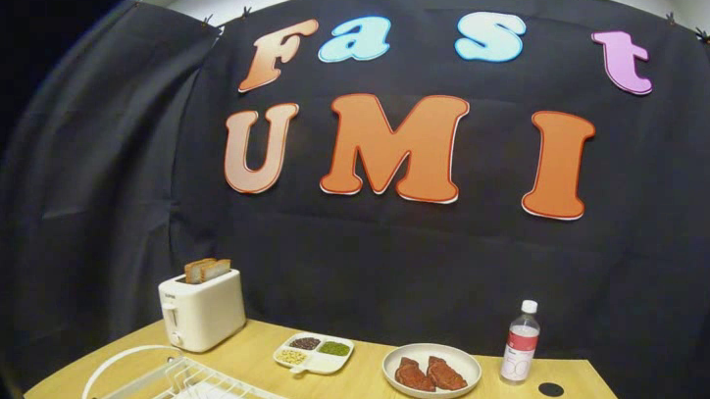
The distance between the lens and the point at (181, 239) is 102 cm.
The point at (331, 195) is farther from the camera than the point at (251, 333) by 14 cm.
The camera is separated from the point at (539, 296) by 60 cm.
Straight-line distance, the point at (181, 239) to the point at (539, 296): 112 cm.
